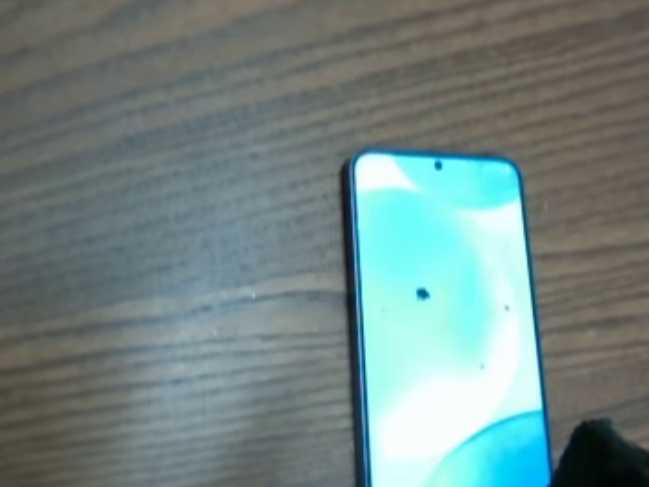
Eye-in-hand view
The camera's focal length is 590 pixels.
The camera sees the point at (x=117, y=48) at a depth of 21.6 centimetres.
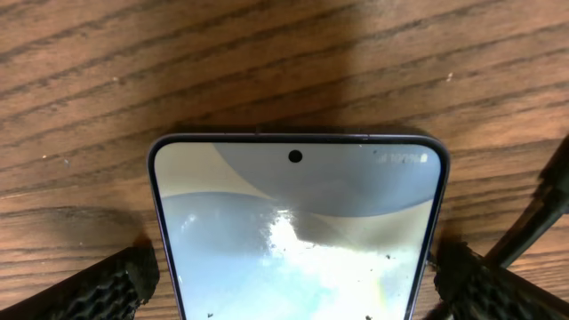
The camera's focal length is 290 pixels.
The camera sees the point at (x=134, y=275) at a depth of 8.5 centimetres.
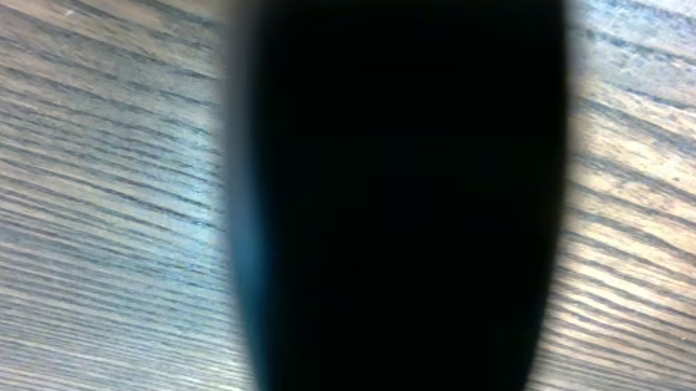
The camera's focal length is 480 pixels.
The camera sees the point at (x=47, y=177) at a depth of 10.4 centimetres.
